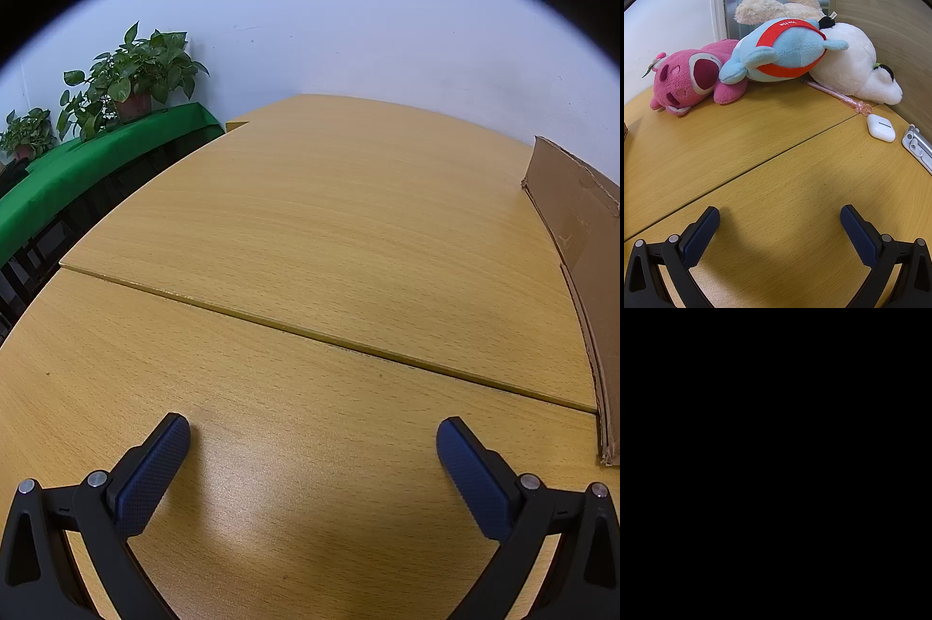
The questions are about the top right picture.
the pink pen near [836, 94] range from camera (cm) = 22.5
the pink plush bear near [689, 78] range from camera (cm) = 16.8
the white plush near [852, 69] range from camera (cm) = 17.1
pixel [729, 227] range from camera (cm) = 10.2
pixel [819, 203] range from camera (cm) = 11.5
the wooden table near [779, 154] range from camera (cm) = 15.0
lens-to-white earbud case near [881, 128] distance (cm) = 15.5
